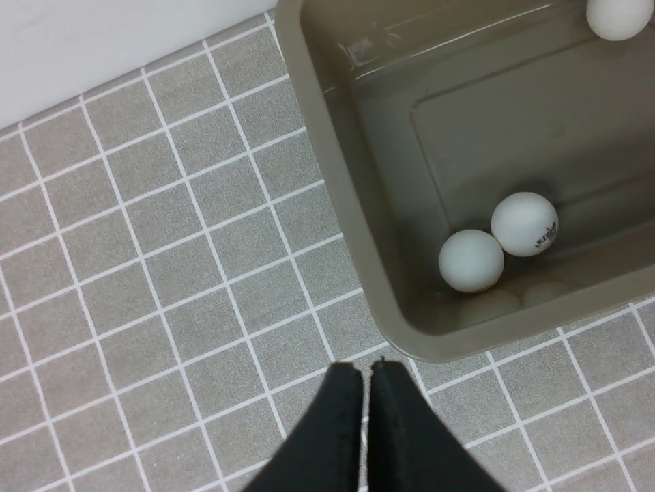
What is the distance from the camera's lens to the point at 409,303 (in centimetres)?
34.7

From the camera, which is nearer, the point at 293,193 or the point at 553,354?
the point at 553,354

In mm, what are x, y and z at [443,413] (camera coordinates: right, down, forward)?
(75, 108, 392)

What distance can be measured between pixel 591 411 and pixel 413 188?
182mm

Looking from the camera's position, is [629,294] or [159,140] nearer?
[629,294]

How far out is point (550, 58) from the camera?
413mm

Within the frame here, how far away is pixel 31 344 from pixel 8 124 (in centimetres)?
15.8

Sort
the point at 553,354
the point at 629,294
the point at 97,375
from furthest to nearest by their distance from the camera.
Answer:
the point at 97,375
the point at 553,354
the point at 629,294

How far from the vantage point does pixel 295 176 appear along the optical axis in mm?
424

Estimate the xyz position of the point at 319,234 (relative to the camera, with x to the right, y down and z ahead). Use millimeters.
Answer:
(-5, -8, 417)

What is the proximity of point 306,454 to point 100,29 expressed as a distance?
377mm

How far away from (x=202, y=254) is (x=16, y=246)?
5.19 inches

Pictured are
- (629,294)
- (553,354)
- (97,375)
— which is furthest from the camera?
(97,375)

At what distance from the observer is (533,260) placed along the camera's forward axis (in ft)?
1.29

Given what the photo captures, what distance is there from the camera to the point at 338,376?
10.7 cm

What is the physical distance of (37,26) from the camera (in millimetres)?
367

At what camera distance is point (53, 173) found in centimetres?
44.5

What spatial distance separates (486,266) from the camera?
0.37 m

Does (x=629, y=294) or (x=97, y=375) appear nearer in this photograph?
(x=629, y=294)

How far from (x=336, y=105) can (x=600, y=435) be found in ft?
0.86

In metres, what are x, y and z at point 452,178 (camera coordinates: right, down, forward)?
(0.083, -0.045, 0.410)

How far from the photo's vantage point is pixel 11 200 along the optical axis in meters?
0.45

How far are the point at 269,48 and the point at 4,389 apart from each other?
295 mm
